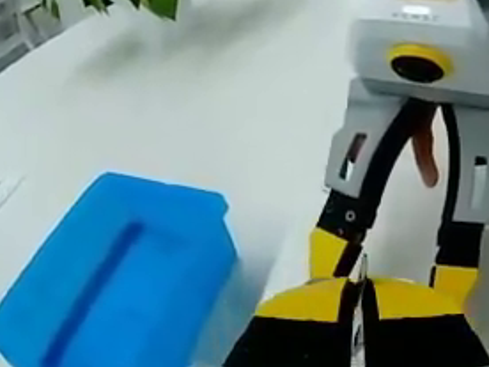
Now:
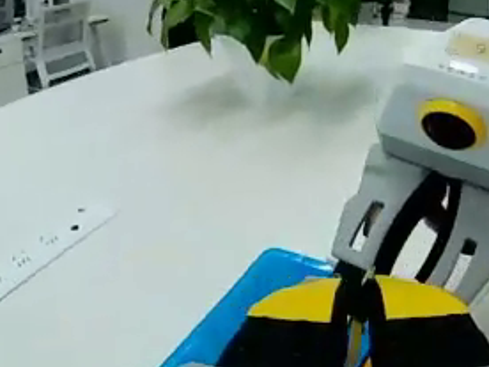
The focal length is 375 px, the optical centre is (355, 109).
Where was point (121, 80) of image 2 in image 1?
[40, 60]
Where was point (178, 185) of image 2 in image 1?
[73, 139]
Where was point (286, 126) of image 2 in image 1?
[173, 62]
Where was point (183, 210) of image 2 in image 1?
[74, 160]
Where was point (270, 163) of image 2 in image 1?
[151, 100]
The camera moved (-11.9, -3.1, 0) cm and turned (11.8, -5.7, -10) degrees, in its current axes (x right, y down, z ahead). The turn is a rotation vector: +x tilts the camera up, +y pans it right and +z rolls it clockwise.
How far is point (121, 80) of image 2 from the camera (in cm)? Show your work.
Same point in image 1: (40, 60)
Lens distortion: too large to triangulate
Depth: about 79.2 cm
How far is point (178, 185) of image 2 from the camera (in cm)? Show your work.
Same point in image 1: (73, 139)
Lens distortion: too large to triangulate
Depth: about 40.3 cm
